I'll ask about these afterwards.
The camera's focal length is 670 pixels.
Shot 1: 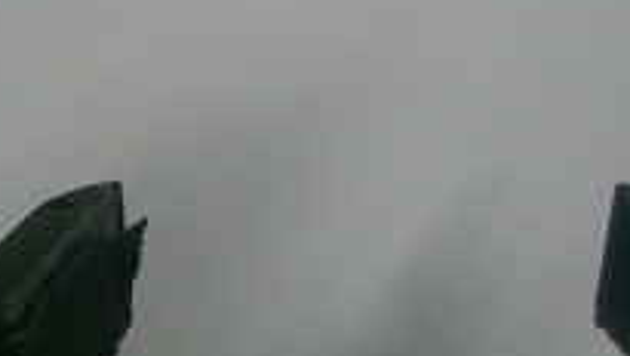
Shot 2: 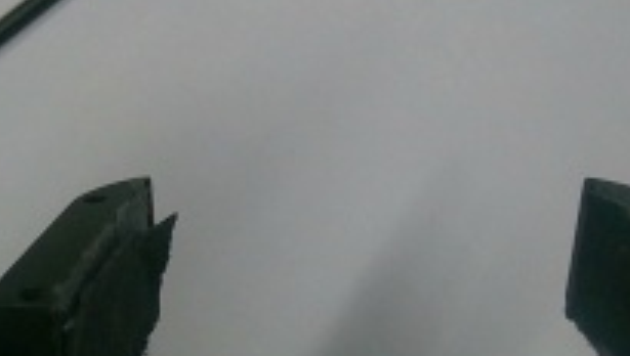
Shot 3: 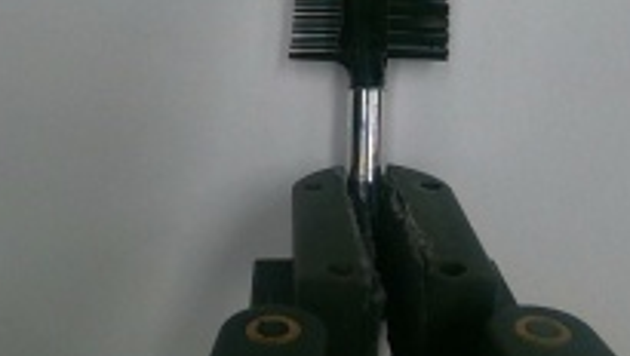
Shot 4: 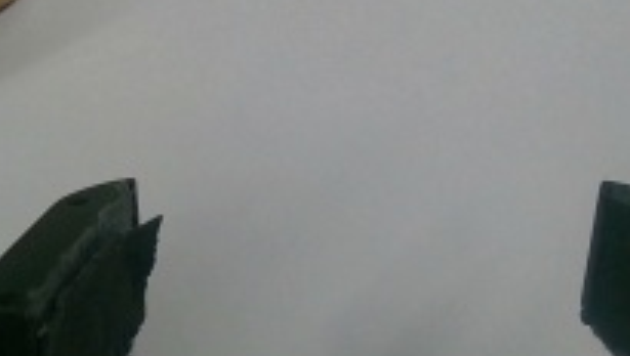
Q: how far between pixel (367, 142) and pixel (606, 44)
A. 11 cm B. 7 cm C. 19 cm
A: A
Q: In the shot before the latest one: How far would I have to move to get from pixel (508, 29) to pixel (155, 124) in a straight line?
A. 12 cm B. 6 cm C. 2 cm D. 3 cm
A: B
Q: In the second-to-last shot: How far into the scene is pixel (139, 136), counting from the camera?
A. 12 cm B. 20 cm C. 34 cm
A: A
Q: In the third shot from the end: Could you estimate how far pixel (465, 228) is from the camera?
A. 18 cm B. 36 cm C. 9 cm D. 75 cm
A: A
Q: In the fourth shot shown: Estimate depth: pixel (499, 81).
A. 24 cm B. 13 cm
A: A
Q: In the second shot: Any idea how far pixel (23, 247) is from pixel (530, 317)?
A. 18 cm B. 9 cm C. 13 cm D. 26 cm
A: C
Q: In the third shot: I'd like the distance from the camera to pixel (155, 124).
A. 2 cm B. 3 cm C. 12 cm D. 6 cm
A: C
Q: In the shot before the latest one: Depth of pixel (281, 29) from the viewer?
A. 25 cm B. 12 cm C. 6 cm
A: B
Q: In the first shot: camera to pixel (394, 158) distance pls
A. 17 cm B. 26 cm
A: A
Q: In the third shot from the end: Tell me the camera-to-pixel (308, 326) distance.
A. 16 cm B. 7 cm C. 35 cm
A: A
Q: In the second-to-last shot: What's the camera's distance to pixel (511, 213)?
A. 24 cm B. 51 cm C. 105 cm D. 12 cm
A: D
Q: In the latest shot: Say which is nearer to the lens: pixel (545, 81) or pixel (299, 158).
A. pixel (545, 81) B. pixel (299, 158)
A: B
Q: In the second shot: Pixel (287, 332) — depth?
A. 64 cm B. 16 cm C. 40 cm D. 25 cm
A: B
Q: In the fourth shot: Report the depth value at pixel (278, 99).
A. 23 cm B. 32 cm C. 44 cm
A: A
